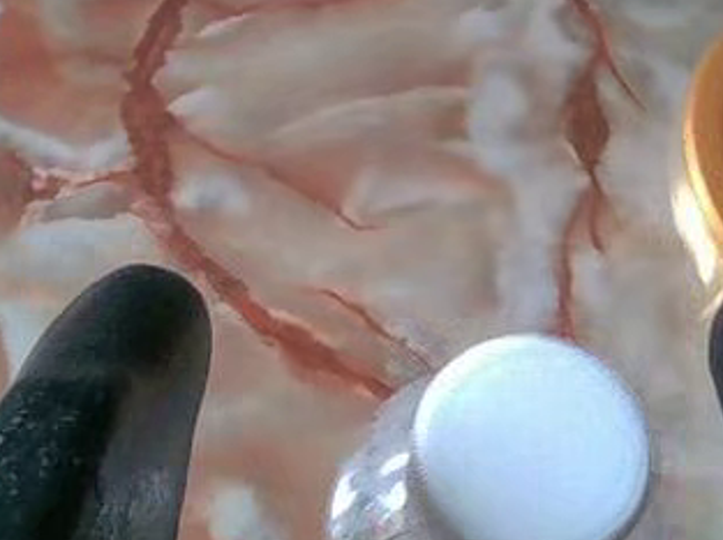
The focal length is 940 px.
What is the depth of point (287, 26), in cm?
31.7
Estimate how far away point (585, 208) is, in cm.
28.7
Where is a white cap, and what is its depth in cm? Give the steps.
Position in the image: (532, 453)
Edge pixels: (446, 366), (616, 536)
Span in the image = √((616 − 446)² + (536 − 366)²) = 240 px
Actual span ≈ 2.7 cm
Depth = focal length × actual span / span in the image = 940 × 2.7 / 240 = 10.6 cm
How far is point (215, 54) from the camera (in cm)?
31.0
